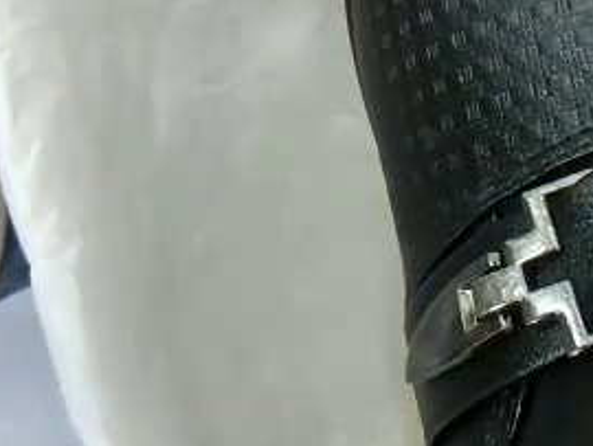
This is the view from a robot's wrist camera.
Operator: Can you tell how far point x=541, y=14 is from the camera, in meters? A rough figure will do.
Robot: 0.11
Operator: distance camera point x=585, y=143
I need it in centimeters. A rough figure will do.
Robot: 10
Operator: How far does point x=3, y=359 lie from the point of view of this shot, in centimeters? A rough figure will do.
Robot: 124
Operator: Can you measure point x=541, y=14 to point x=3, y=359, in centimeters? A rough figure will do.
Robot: 127
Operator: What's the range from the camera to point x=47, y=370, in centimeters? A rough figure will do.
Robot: 123
